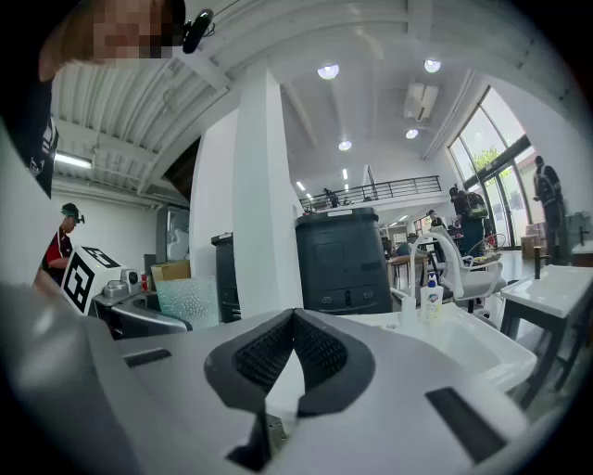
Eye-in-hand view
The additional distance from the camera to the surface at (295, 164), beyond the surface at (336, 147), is 0.751m.
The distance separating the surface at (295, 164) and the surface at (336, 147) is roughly 1.900m.
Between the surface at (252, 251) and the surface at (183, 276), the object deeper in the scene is the surface at (183, 276).
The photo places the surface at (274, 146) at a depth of 0.627m.
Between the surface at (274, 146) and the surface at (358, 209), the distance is 0.541m.
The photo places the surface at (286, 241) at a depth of 0.623m.
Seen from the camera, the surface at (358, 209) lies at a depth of 0.699m.
